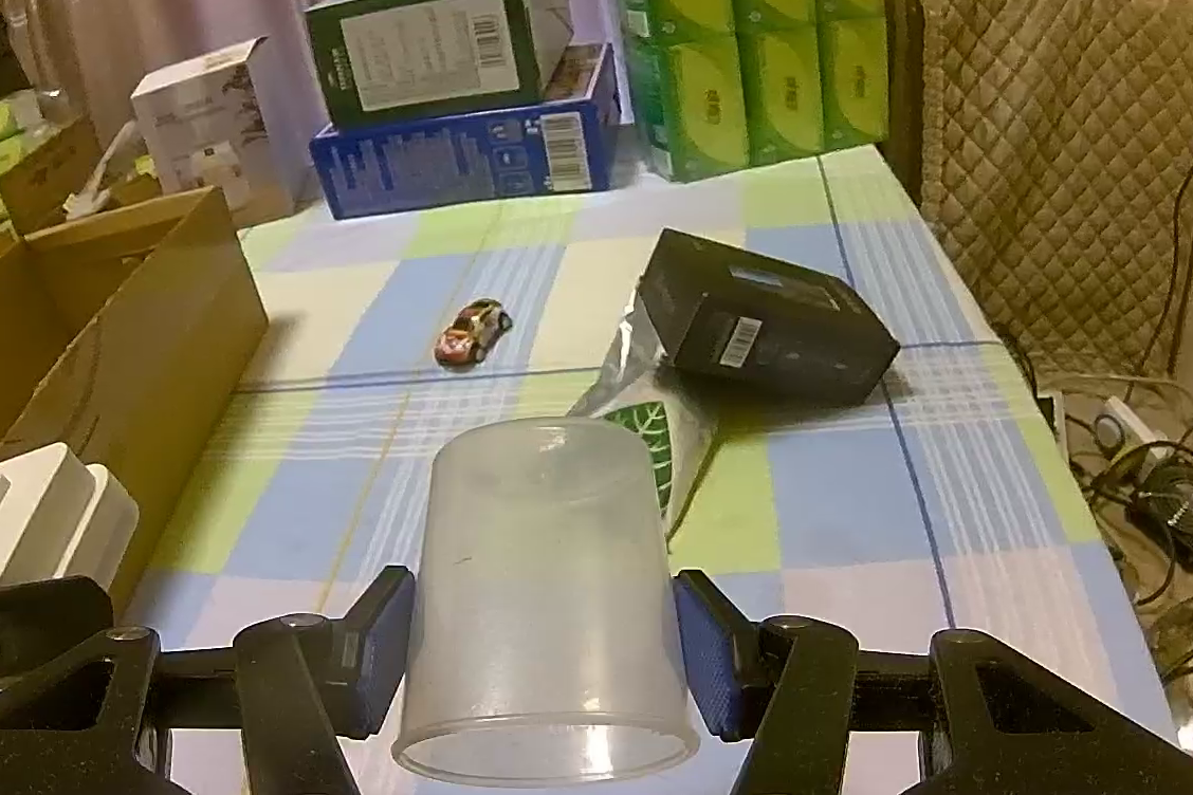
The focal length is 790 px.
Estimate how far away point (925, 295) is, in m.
0.506
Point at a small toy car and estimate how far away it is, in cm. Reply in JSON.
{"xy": [466, 340], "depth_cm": 52.3}
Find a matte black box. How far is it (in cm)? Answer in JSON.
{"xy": [731, 312], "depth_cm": 38.2}
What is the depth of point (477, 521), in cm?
13.2
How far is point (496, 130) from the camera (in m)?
0.688
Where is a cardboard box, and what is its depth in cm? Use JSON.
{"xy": [108, 336], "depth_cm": 39.9}
